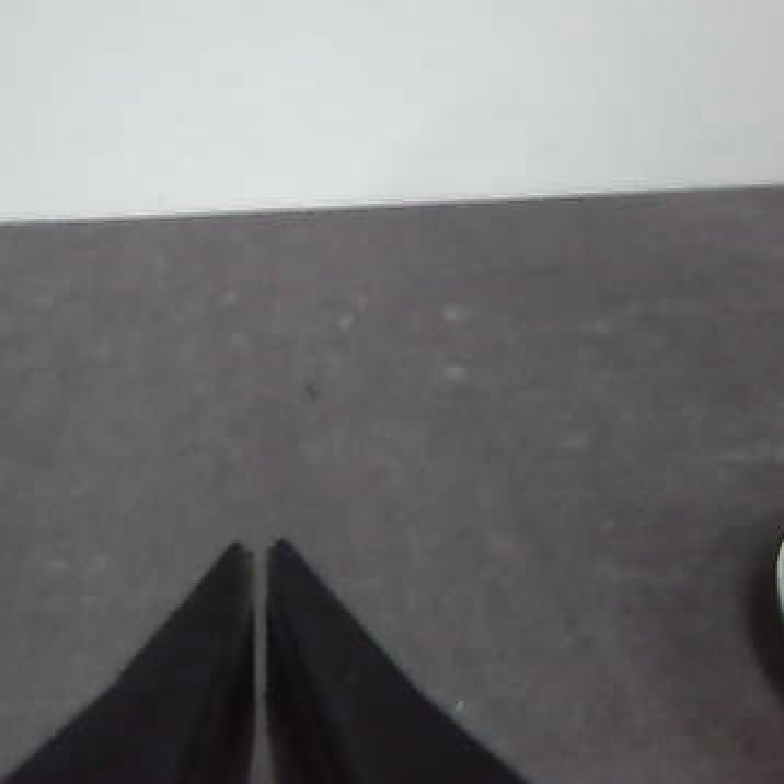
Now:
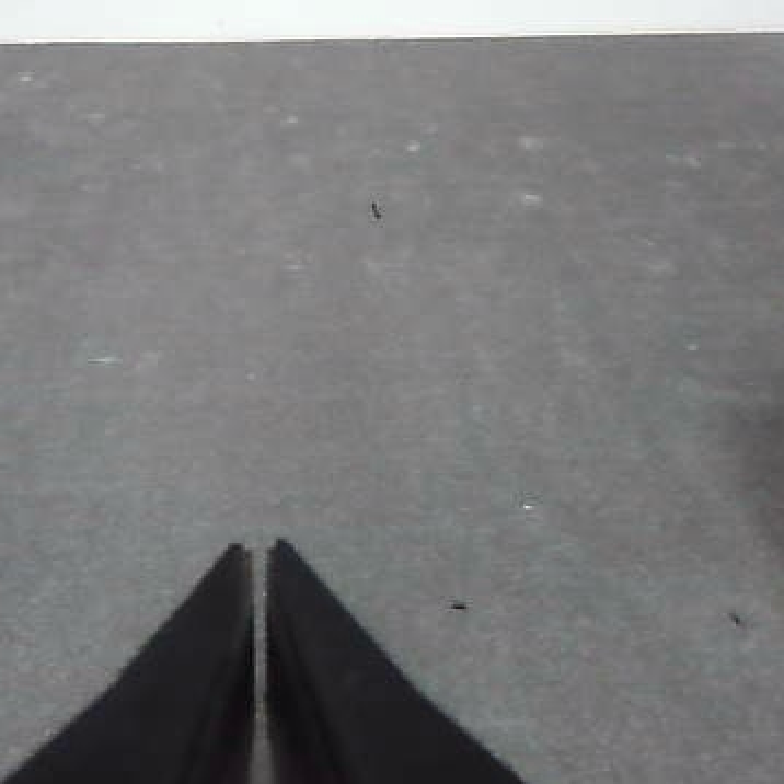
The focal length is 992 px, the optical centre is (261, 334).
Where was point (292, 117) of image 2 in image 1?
[231, 294]
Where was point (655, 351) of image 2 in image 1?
[574, 531]
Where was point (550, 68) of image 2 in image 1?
[470, 235]
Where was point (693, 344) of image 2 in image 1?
[608, 522]
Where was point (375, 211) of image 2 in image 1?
[311, 392]
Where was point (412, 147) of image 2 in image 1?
[344, 323]
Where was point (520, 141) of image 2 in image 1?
[444, 312]
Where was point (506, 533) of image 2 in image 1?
hidden
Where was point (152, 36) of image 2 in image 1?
[96, 214]
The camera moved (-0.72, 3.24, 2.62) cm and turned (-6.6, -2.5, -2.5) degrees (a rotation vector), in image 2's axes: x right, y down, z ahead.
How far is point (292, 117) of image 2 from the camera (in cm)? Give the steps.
Same point in image 1: (231, 294)
Lens distortion: small
Without the rotation = (231, 294) rotated by (6.6, 2.5, 2.5) degrees = (279, 178)
Shift in y = 178 − 117 = 61 px
Pixels from centre = 178 − 334 = -156 px
Depth = (focal length × move down − pixels from centre × move ahead) ÷ shift = (992 × 3.24 − (-156) × 2.62) ÷ 61 = (3214.08 − (-408.72)) ÷ 61 = 3622.8 ÷ 61 = 59.4 cm
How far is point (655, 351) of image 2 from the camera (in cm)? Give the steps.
Same point in image 1: (574, 531)
Lens distortion: small
Without the rotation = (574, 531) rotated by (6.6, 2.5, 2.5) degrees = (610, 431)
Shift in y = 431 − 351 = 80 px
Pixels from centre = 431 − 334 = 97 px
Depth = (focal length × move down − pixels from centre × move ahead) ÷ shift = (992 × 3.24 − 97 × 2.62) ÷ 80 = (3214.08 − 254.14) ÷ 80 = 2959.94 ÷ 80 = 37.0 cm
